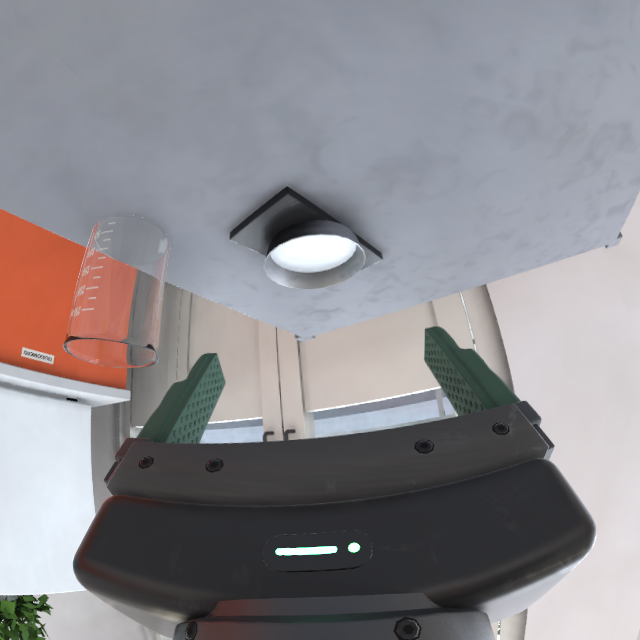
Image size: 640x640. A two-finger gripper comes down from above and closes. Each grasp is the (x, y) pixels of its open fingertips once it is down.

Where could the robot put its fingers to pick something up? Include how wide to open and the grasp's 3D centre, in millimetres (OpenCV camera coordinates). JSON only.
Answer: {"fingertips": [[263, 259], [354, 214]], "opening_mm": 90, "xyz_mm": [-12, -65, 240]}

